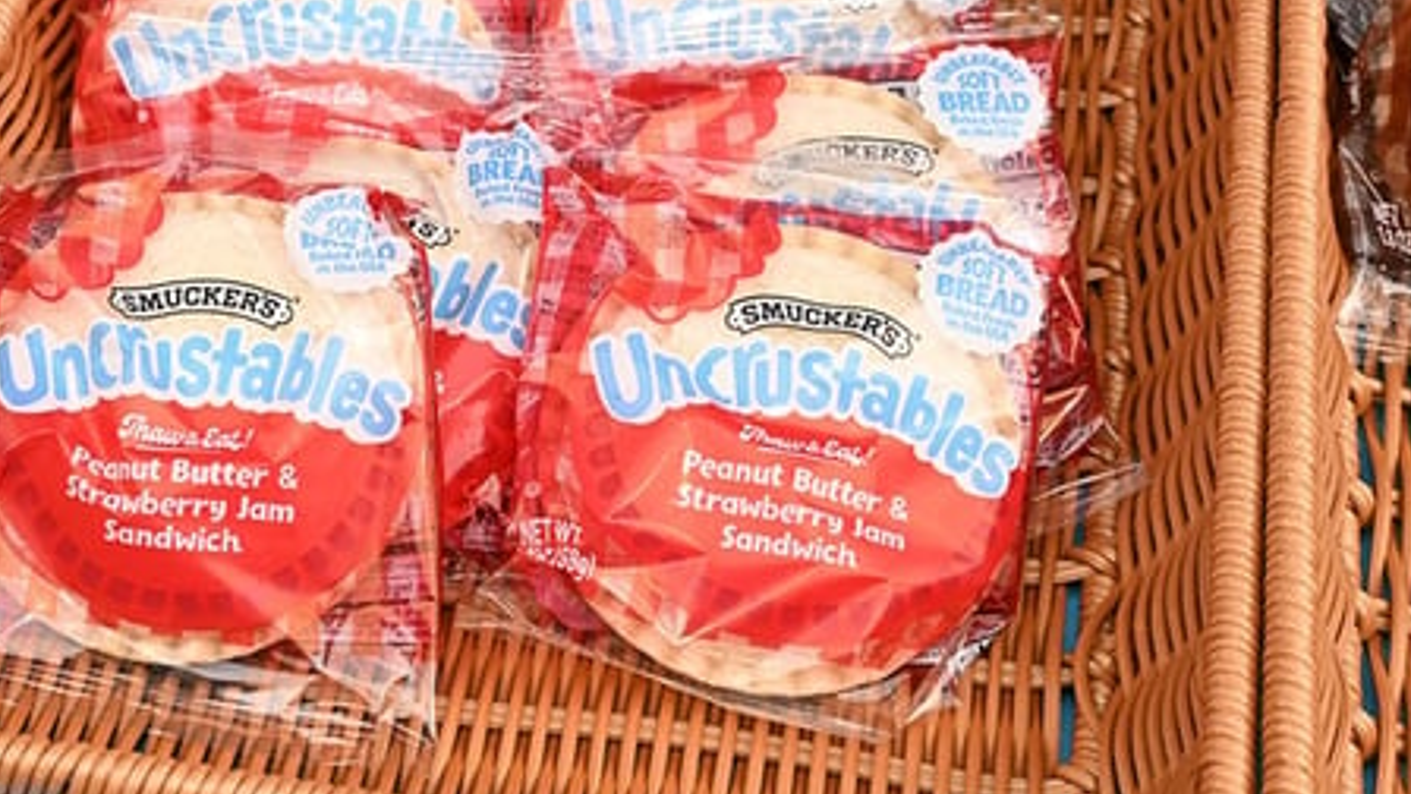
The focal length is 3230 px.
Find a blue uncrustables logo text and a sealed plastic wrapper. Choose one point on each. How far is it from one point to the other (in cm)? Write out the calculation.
Blue uncrustables logo text: pixel (807, 395), depth ≈ 69.4 cm
Sealed plastic wrapper: pixel (199, 445), depth ≈ 68.3 cm
Offset in the image plane ≈ 13.0 cm
Depth offset = 69.4 - 68.3 = 1.1 cm
Straight-line distance = sqrt(offset in the image plane^2 + depth offset^2) = sqrt(13.0^2 + 1.1^2) = 13.0 cm
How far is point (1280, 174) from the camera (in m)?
0.70
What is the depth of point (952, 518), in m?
0.69
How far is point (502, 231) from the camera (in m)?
0.73
